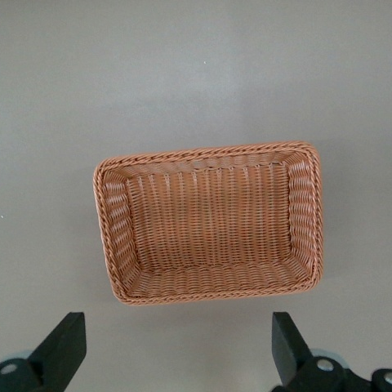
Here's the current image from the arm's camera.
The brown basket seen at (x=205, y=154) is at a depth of 46.9 centimetres.
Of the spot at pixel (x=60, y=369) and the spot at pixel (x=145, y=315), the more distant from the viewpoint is the spot at pixel (x=145, y=315).
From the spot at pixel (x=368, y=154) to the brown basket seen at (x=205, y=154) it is 28.3 centimetres.
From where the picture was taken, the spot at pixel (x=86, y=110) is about 52.2 centimetres away.
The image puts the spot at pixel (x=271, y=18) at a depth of 49.5 centimetres.
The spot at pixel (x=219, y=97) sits 51.6 centimetres from the camera.
